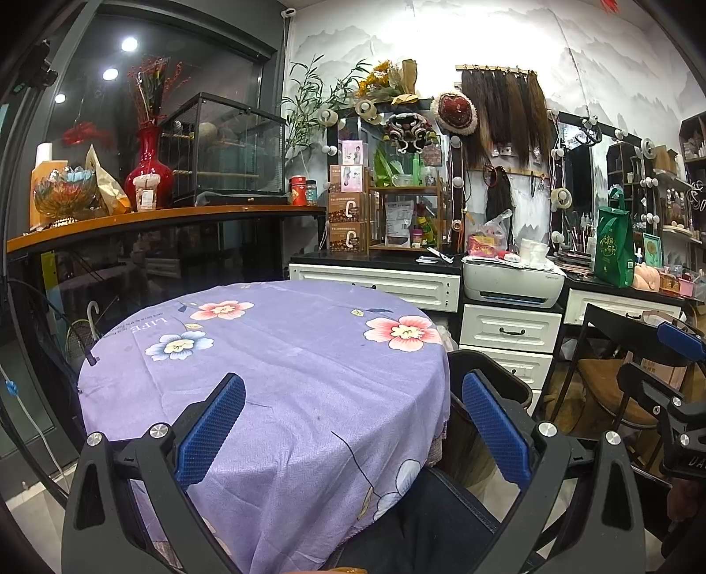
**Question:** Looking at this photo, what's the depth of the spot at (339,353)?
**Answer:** approx. 0.433 m

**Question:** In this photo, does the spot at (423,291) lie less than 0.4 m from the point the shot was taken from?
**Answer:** nope

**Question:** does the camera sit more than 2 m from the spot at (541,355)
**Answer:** nope

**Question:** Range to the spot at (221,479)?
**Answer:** approx. 0.190 m

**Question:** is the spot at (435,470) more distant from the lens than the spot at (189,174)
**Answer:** nope

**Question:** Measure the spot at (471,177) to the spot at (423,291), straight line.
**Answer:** approx. 0.687 m

